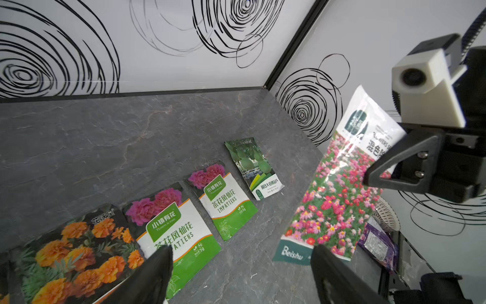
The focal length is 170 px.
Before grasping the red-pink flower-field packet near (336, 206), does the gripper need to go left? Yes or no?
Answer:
no
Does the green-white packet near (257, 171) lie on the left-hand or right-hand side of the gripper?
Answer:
right
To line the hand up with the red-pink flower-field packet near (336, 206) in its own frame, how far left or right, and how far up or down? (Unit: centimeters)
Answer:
10.0 to the right / 3.8 down
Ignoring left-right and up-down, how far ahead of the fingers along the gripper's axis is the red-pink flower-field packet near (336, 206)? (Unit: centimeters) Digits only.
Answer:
7.3
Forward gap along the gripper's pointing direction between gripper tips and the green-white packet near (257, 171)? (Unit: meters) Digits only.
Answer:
0.329
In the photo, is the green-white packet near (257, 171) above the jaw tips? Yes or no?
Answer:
yes
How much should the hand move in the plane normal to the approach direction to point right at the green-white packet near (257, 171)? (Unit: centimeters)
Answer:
4.4 to the right / 16.1 down
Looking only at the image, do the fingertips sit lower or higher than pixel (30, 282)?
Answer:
higher
